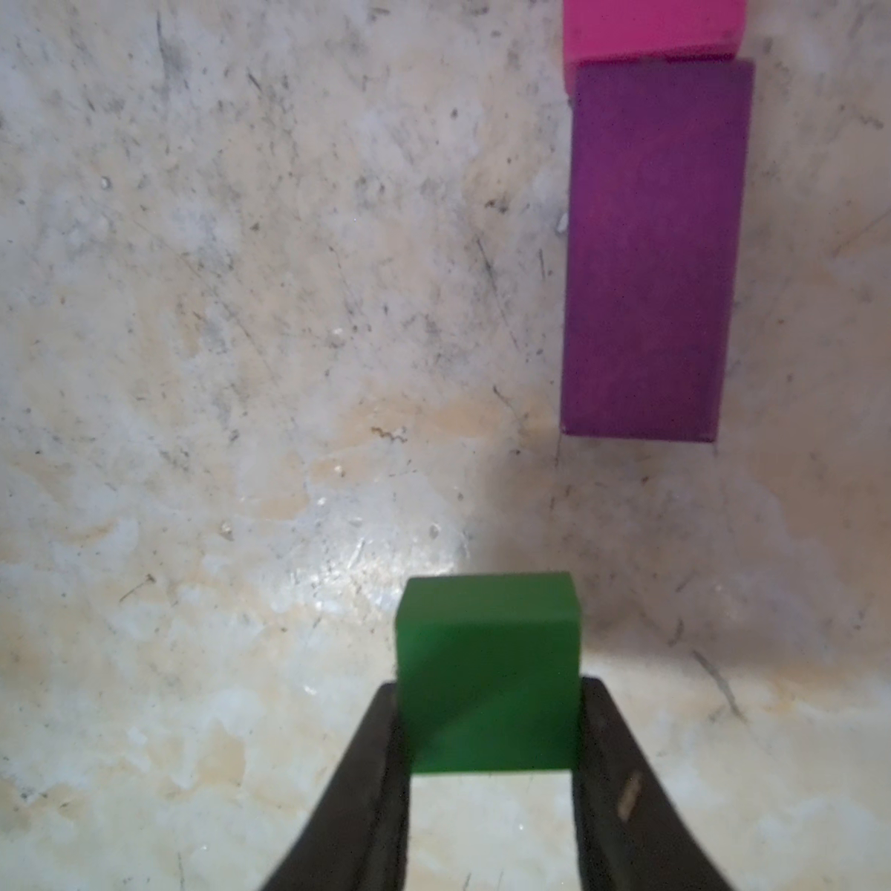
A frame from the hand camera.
gripper opening for the purple block @ (651, 248)	2.9 centimeters.
the green square block @ (486, 663) distance from viewpoint	8.4 centimeters.
